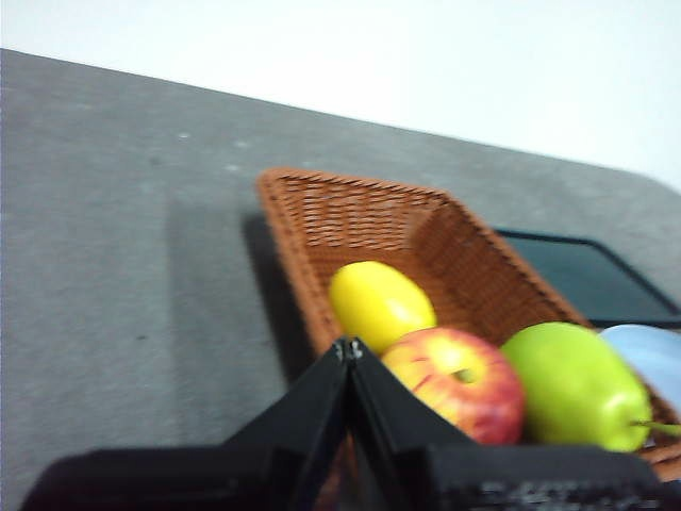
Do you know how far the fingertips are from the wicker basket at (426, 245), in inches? Looks like 13.3in.
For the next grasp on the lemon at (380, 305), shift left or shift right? I'd say right.
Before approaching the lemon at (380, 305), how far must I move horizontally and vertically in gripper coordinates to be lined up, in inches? Go 0.7in right and 2.1in down.
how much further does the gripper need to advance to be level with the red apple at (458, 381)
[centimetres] About 7.5cm along the axis.
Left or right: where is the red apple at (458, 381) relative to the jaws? Going by the photo, right.
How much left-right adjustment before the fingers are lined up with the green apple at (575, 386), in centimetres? Around 11.0cm right.
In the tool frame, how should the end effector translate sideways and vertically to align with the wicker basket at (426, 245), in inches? Move the gripper 2.8in right and 3.0in down.
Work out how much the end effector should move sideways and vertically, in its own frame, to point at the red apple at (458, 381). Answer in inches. It's 1.9in right and 2.2in down.
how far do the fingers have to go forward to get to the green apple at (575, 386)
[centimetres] Still 9.5cm.
